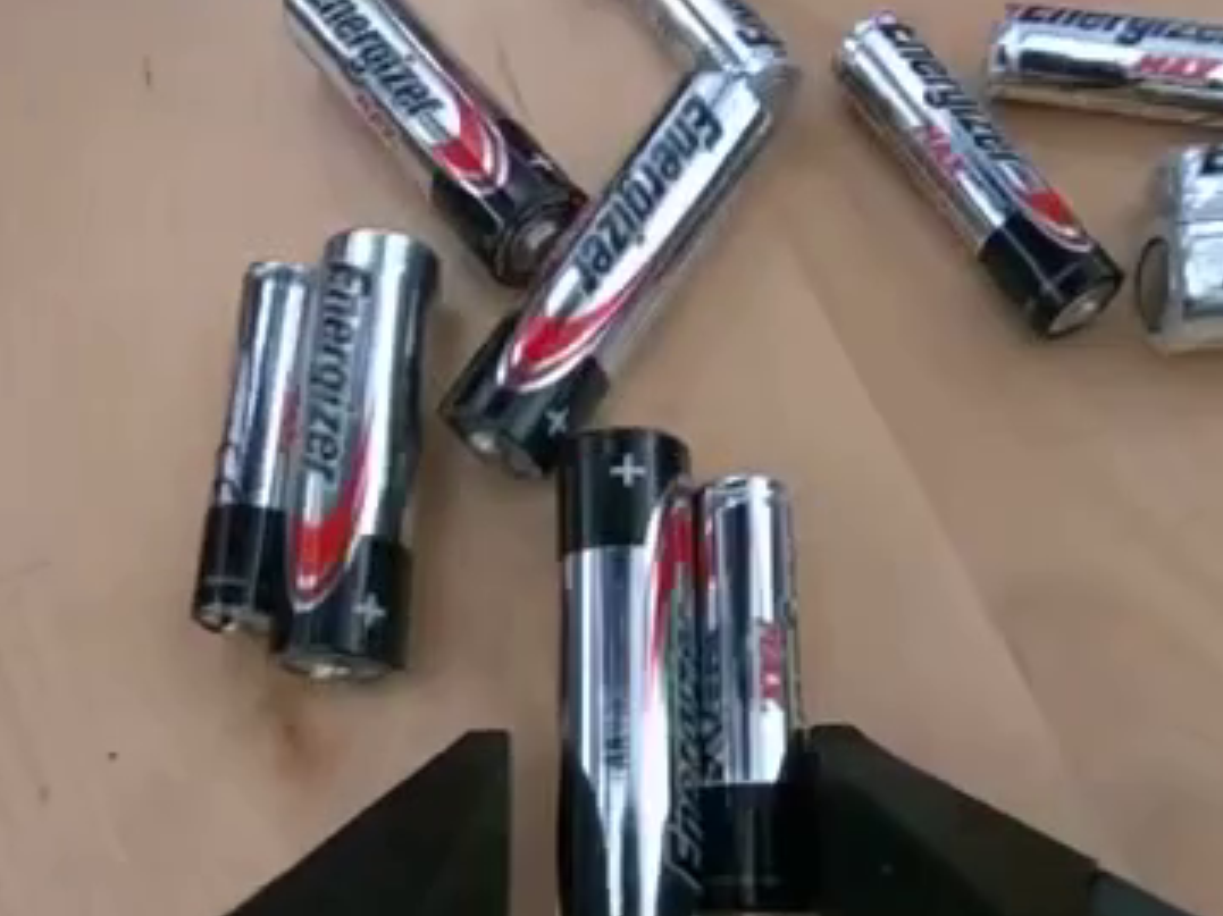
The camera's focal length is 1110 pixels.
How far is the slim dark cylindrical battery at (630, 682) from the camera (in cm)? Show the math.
Real size: about 1.3 cm
Opposite edges: (563, 682), (696, 682)
Size in pixels = 696 - 563 = 133 px
Distance = focal length * real size / size in pixels = 1110 * 1.3 / 133 = 10.8 cm
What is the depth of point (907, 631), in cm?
11.0
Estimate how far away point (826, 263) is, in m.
0.123
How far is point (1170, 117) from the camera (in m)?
0.123
